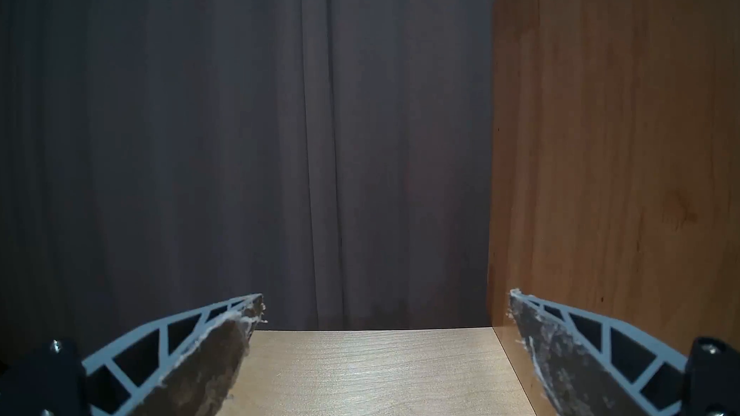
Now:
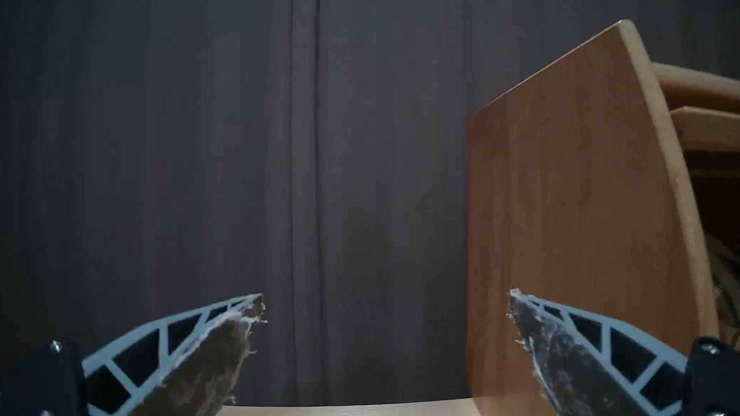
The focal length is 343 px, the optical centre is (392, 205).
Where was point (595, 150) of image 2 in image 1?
out of view
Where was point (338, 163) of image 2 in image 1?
[355, 88]
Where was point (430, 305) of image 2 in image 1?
[453, 239]
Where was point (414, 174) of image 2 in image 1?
[437, 99]
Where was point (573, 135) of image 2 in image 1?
out of view
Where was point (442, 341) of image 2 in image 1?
[465, 276]
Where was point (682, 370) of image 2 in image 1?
on the gripper
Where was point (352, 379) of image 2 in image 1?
[373, 313]
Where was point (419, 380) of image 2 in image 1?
[441, 315]
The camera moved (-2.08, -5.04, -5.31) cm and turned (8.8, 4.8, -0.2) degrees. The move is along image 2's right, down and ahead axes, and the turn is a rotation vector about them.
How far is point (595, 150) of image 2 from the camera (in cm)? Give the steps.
Match in image 1: out of view, so can't triangulate
Depth by eye: about 20.7 cm
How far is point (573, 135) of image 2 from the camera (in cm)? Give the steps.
Match in image 1: out of view, so can't triangulate
Depth by eye: about 22.9 cm
